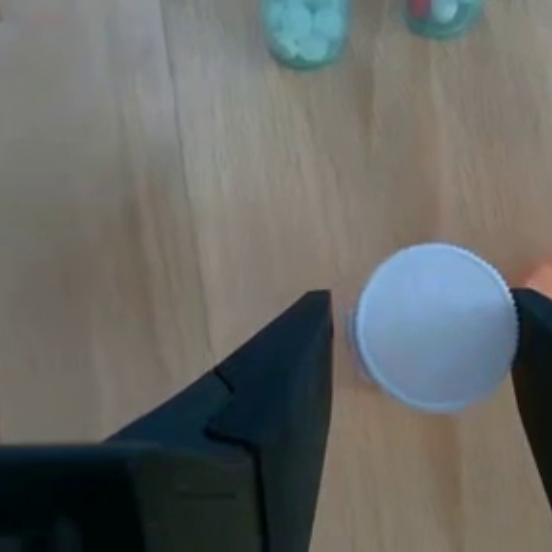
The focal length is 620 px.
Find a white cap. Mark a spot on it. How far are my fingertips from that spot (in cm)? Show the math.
Where the fingertips would meet: at (430, 313), depth ≈ 10.9 cm
White cap: at (437, 328), depth ≈ 9.9 cm
Forward = object depth − fingertip depth = 9.9 − 10.9 = -1.0 cm
Right of the fingertips ≈ 0.0 cm
Down from the fingertips ≈ 0.1 cm
Distance = √(forward² + right² + down²) = √((-1.0)² + 0.0² + 0.1²) = 1.0 cm
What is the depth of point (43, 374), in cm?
28.4
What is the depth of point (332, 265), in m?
0.161
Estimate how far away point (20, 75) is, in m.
0.321
